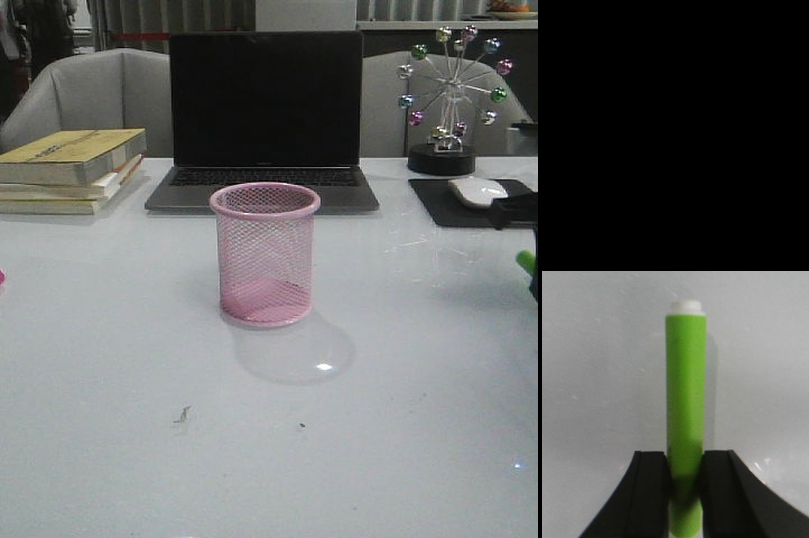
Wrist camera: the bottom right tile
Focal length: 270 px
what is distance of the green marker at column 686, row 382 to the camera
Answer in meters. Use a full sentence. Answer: In camera coordinates, the green marker at column 686, row 382 has a depth of 0.091 meters.
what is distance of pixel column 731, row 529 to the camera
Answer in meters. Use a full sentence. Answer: In camera coordinates, pixel column 731, row 529 has a depth of 0.075 meters.
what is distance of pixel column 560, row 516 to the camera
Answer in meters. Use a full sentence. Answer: In camera coordinates, pixel column 560, row 516 has a depth of 0.144 meters.
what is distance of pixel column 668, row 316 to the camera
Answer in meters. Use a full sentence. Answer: In camera coordinates, pixel column 668, row 316 has a depth of 0.086 meters.
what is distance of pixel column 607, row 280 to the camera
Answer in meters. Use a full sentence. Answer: In camera coordinates, pixel column 607, row 280 has a depth of 0.119 meters.
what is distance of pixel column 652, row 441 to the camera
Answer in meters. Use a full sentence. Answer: In camera coordinates, pixel column 652, row 441 has a depth of 0.133 meters.
